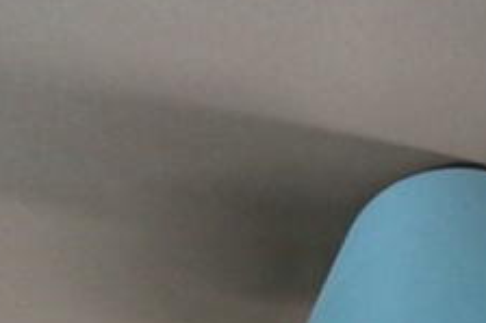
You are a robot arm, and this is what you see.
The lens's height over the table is 18.7 centimeters.
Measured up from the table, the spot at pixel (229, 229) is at 0.0 centimeters.
